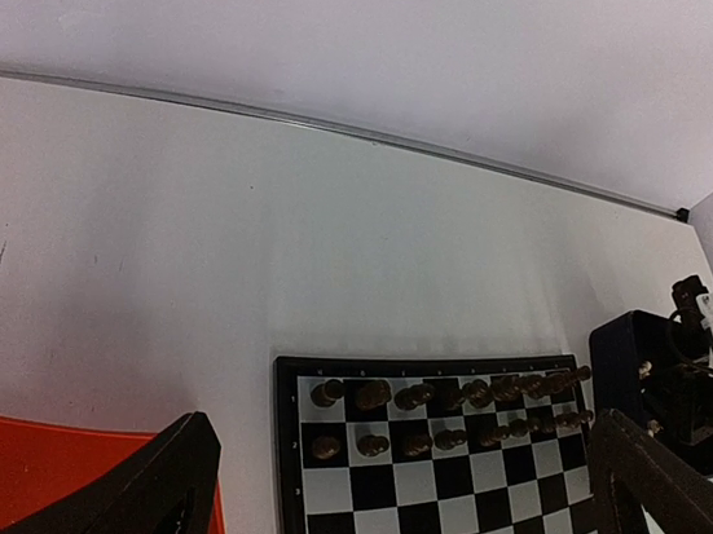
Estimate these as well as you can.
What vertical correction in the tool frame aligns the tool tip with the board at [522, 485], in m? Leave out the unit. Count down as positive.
+0.234
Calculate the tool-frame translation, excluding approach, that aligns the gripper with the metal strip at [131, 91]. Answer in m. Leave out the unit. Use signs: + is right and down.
-0.273, -0.045
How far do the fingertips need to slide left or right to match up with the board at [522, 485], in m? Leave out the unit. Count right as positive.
+0.096
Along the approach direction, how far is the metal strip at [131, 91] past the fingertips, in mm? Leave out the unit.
331
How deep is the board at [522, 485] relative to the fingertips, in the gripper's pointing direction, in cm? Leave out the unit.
12.0
